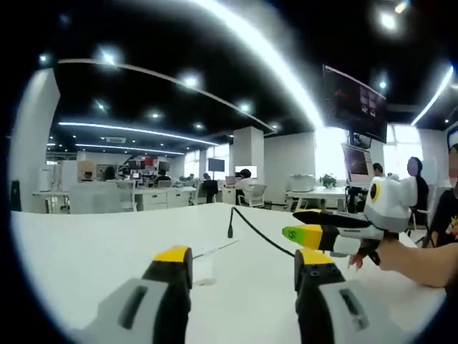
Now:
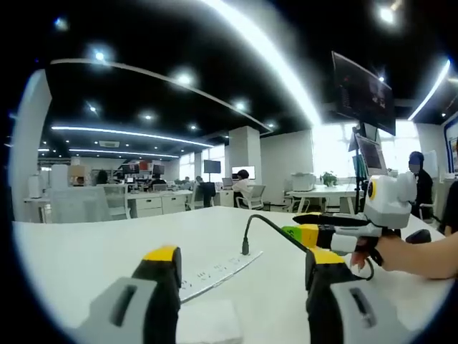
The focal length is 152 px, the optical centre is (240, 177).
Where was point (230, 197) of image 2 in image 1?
[232, 195]
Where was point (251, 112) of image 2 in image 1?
[255, 113]
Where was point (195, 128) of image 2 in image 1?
[200, 127]
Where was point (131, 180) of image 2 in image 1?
[137, 175]
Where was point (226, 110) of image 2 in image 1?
[231, 111]
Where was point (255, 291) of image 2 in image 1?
[230, 259]
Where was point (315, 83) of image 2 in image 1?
[318, 87]
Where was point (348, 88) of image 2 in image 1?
[335, 101]
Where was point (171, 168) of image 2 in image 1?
[176, 164]
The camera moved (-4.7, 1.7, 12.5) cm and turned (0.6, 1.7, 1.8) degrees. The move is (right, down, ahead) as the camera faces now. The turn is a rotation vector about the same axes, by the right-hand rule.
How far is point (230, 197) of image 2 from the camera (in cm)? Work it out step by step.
In image 1: (232, 195)
Lens distortion: small
Corrected for the turn = (232, 195) rotated by (-0.6, -1.7, -1.8) degrees = (228, 197)
Shift in x = 228 - 230 = -2 px, too small to triangulate
Depth ≈ 302.2 cm
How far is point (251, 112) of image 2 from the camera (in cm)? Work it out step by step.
In image 1: (255, 113)
Lens distortion: small
Corrected for the turn = (255, 113) rotated by (-0.6, -1.7, -1.8) degrees = (248, 115)
Shift in x = 248 - 251 = -3 px, too small to triangulate
Depth ≈ 381.9 cm
